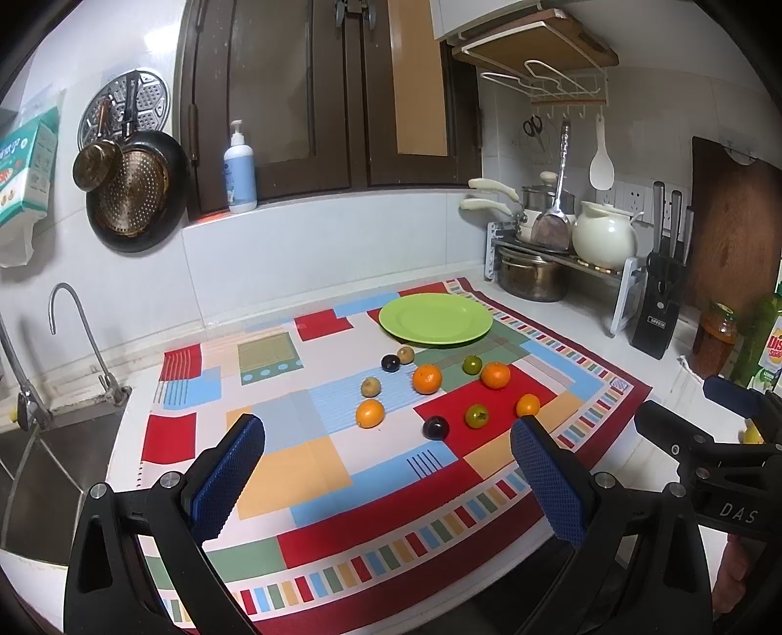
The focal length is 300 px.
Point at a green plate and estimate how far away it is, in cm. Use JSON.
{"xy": [422, 318], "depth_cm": 60.2}
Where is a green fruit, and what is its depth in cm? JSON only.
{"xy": [473, 365], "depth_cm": 43.1}
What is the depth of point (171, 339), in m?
0.497
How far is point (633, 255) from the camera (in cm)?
45.0
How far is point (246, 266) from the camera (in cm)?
53.5
